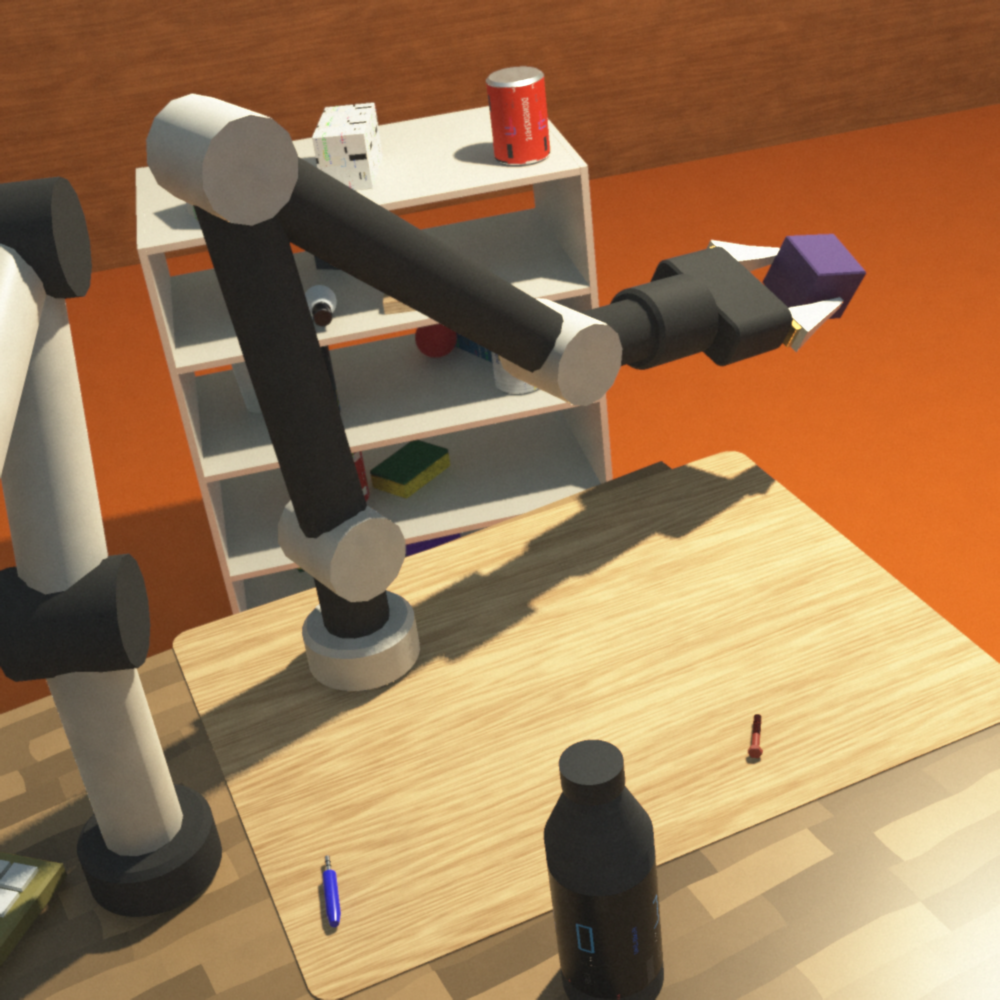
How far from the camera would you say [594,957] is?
2.288ft

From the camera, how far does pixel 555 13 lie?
3.898 metres

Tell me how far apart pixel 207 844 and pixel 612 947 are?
0.252 m

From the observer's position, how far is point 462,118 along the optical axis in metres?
2.070

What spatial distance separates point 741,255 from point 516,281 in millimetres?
885

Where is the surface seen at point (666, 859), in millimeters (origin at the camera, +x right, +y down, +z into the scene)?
(92, 200, 803)

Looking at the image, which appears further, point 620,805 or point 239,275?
point 239,275

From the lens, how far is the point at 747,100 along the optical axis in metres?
4.144

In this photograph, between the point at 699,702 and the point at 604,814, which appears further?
the point at 699,702

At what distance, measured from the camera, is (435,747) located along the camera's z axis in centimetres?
90.0

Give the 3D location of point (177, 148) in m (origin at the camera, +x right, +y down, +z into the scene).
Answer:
(-0.169, -0.184, 0.756)

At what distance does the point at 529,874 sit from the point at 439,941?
0.212ft

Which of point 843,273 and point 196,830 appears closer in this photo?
point 196,830

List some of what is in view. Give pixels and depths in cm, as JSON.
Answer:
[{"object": "block", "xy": [814, 272], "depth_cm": 110.5}, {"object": "bottle", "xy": [603, 880], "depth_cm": 66.7}]

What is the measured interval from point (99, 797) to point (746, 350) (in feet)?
1.800

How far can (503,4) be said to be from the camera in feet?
12.650

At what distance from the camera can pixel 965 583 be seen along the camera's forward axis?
240.6cm

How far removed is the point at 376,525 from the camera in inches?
35.53
